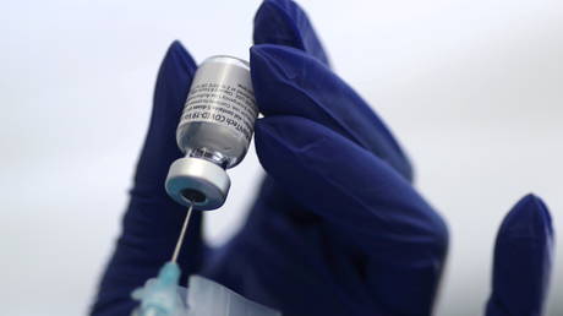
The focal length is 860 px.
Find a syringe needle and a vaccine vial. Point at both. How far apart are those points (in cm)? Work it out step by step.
Syringe needle: at (181, 234), depth ≈ 19.1 cm
Vaccine vial: at (213, 132), depth ≈ 18.8 cm
Gap across the image ≈ 2.4 cm
Depth gap = 19.1 - 18.8 = 0.3 cm
Total distance = √(gap across the image² + depth gap²) = √(2.4² + 0.3²) = 2.4 cm
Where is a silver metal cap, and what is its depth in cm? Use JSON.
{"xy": [197, 183], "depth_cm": 18.6}
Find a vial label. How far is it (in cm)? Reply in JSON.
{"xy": [222, 98], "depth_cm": 19.1}
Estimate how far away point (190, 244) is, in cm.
23.5
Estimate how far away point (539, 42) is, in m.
0.258
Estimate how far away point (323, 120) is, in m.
0.207
